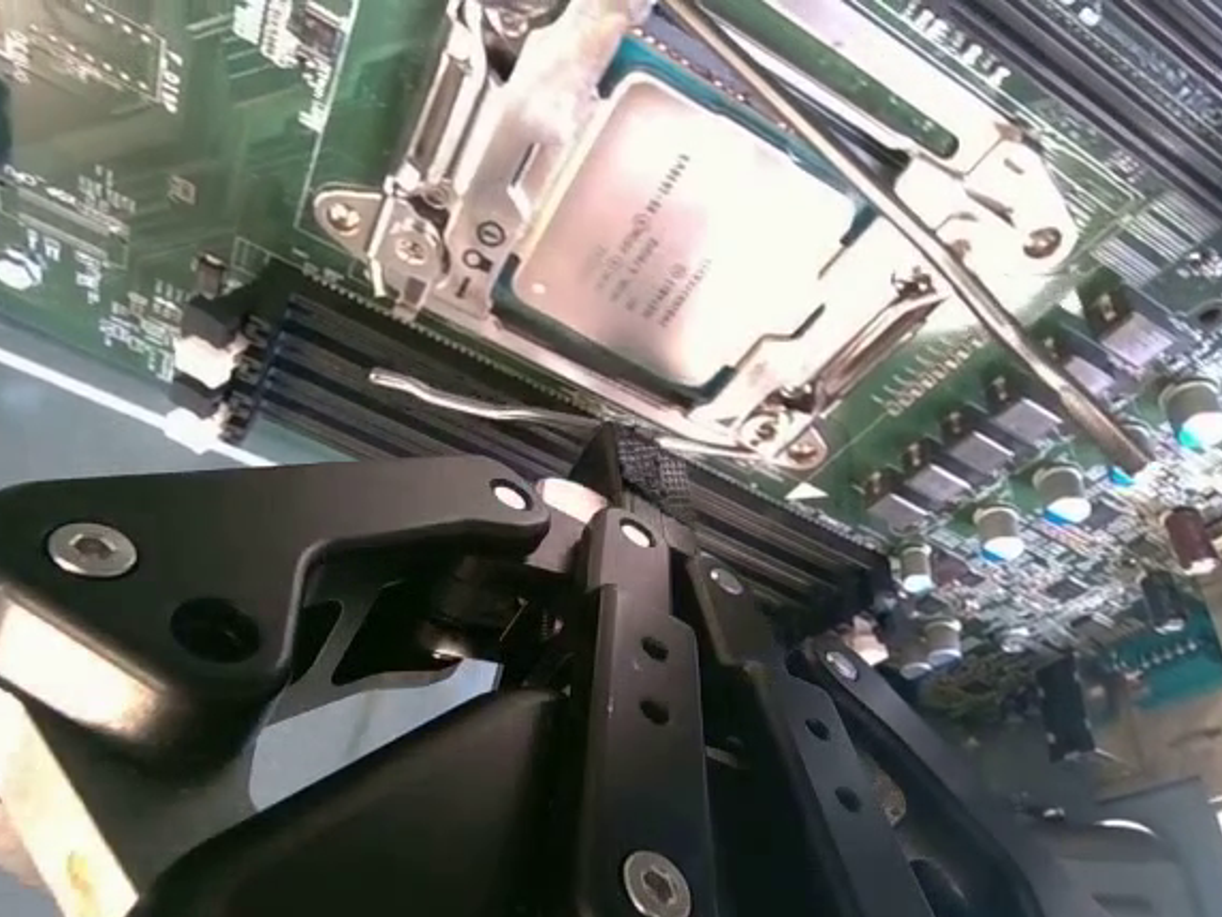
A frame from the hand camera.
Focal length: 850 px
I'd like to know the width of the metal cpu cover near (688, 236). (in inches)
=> 1.7 inches
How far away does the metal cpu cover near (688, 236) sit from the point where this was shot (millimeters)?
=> 124 millimeters
